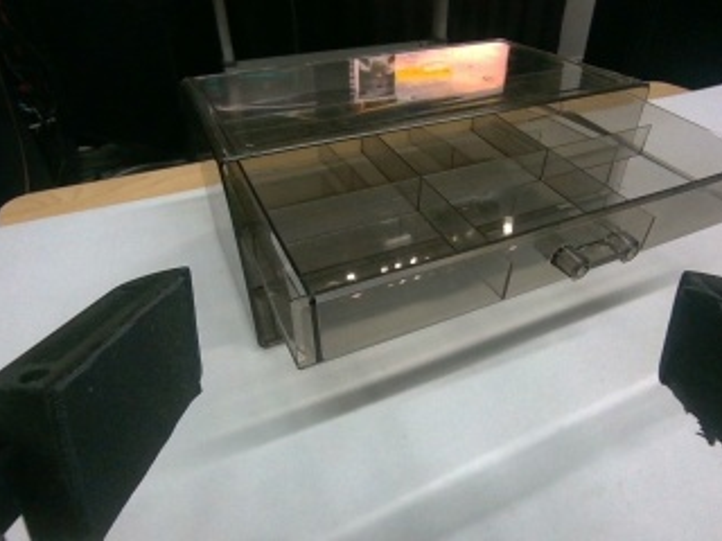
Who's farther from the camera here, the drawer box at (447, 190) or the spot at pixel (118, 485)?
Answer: The drawer box at (447, 190).
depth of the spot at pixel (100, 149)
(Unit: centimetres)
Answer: 190.5 centimetres.
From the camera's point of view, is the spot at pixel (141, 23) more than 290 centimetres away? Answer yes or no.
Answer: No.
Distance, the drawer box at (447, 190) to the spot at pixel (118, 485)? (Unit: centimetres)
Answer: 20.5 centimetres.
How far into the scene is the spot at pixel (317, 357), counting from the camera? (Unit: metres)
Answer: 0.158 metres.
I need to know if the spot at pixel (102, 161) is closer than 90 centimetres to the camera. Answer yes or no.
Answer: No.
